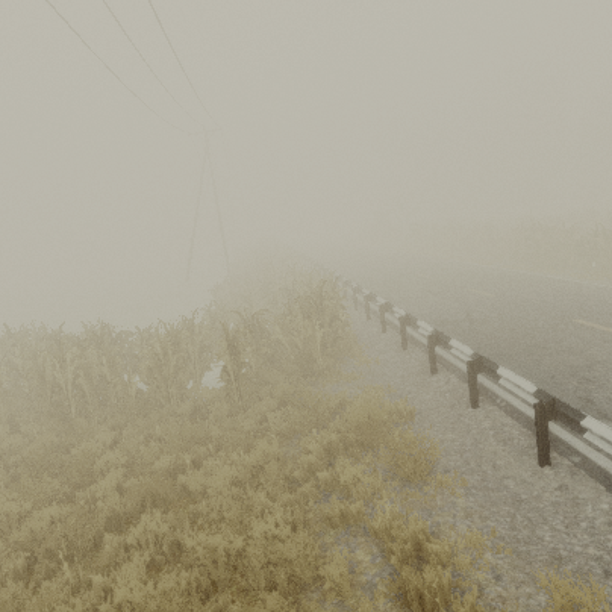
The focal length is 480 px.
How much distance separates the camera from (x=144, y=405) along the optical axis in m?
10.1

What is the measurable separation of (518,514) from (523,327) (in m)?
7.48

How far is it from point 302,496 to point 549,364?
5.99 meters

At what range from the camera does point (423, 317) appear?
50.2 feet

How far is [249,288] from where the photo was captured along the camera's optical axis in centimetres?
2139

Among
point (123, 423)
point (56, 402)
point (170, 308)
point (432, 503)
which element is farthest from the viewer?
point (170, 308)

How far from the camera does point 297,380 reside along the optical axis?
11.2 metres

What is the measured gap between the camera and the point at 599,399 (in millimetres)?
8190

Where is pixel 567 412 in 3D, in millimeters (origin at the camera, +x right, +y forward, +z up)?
(3280, 6485, -1336)

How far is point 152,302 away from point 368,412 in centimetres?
2980

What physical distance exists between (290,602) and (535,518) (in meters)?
2.91

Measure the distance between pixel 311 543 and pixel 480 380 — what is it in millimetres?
5499

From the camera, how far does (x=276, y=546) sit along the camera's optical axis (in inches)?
206

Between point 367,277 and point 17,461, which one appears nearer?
point 17,461

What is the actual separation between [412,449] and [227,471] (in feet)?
8.43

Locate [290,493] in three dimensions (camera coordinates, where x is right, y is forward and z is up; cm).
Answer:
(-25, 711, -267)

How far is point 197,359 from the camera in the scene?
12.5m

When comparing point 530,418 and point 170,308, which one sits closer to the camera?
point 530,418

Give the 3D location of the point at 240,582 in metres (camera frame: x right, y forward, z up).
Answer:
(-0.75, 5.56, -3.08)

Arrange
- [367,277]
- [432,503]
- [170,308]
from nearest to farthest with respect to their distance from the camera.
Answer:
[432,503]
[367,277]
[170,308]

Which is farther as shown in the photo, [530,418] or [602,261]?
[602,261]
